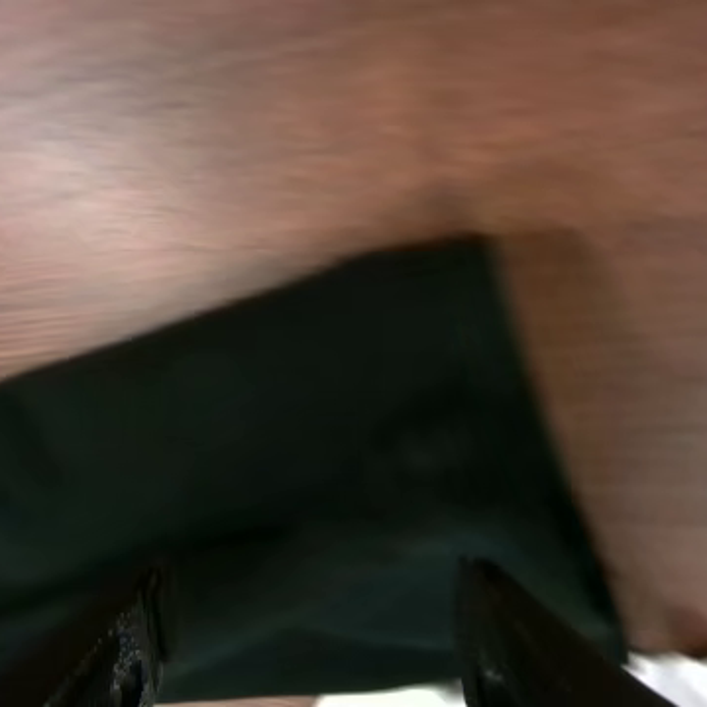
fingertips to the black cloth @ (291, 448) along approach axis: 9 cm.
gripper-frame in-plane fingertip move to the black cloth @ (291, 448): Left: 1 cm, then down: 4 cm.
